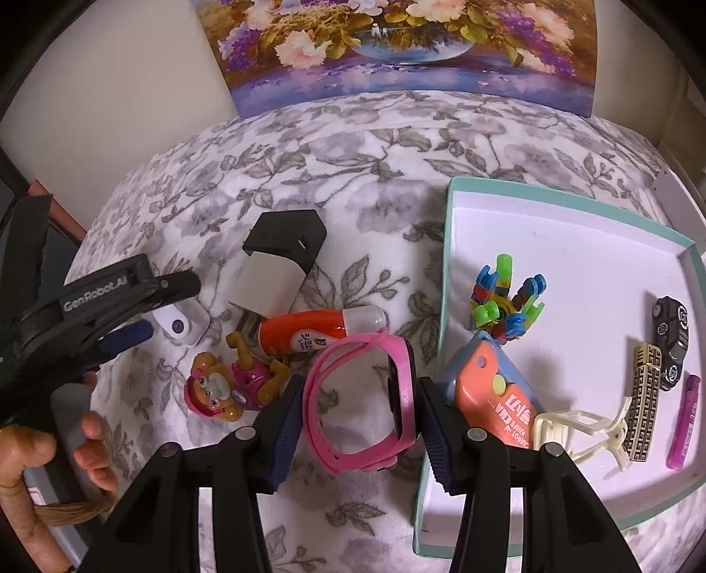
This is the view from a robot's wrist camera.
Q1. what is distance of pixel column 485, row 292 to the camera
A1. 12.6 cm

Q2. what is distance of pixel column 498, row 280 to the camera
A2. 12.3 cm

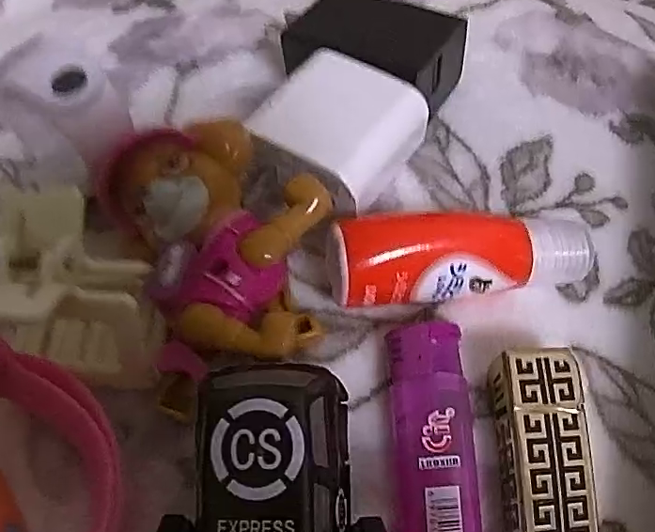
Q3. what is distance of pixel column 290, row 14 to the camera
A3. 22.3 cm

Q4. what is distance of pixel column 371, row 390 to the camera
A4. 14.3 cm

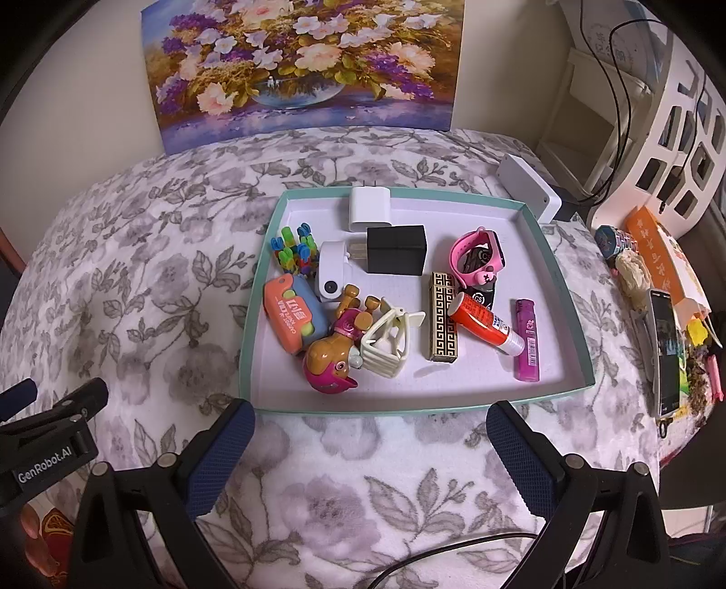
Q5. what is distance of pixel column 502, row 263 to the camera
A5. 21.2 cm

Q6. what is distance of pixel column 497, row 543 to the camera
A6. 14.7 cm

